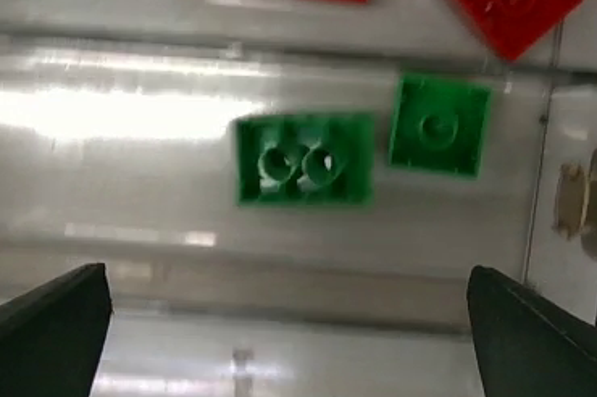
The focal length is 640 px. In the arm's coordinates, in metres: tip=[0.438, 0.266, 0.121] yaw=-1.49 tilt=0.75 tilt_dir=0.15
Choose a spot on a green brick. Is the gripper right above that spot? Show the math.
Green brick: at (299, 157)
Going straight down, the gripper lands at: (313, 217)
Error right in the picture ≈ -0.003 m
Error up in the picture ≈ 0.024 m
Picture right, in the arm's axes = (cos(yaw), sin(yaw)) = (cos(-1.49), sin(-1.49)) = (0.081, -0.997)
Picture up, in the arm's axes = (-sin(yaw), cos(yaw)) = (0.997, 0.081)
Move = error right * picture right + error up * picture up = -0.003 * (0.081, -0.997) + 0.024 * (0.997, 0.081) = (0.024, 0.005) m
Target = tip + move = (0.438, 0.266) + (0.024, 0.005) = (0.462, 0.271) m
Distance to move = sqrt(0.024^2 + 0.005^2) = 0.025 m
Lined up (within 0.02 m)? 0.025 >= 0.02, so no
